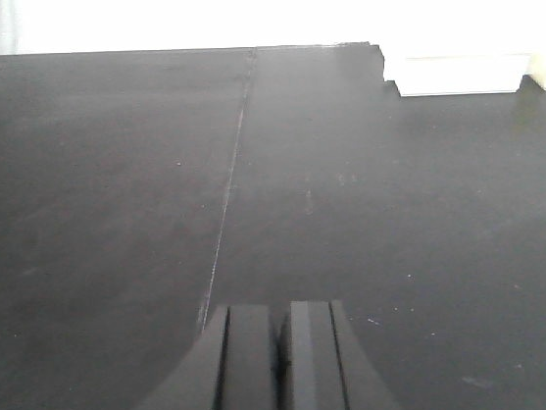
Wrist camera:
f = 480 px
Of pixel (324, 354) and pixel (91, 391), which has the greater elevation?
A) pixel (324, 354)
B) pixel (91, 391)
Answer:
A) pixel (324, 354)
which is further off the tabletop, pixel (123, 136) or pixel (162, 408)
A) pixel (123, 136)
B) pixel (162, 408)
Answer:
B) pixel (162, 408)
